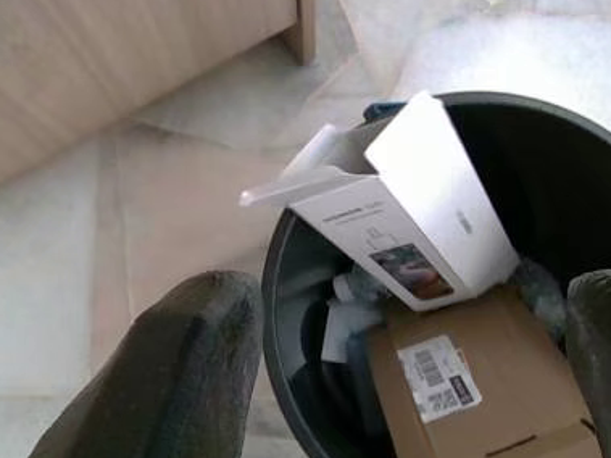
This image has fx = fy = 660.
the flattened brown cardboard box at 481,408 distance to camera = 49.1 cm
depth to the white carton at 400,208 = 41.7 cm
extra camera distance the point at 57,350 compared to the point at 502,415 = 20.1 cm
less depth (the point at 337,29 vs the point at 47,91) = The point at 47,91
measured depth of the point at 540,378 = 49.2 cm
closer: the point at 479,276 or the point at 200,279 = The point at 200,279
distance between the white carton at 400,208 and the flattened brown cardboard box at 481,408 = 18.4 cm
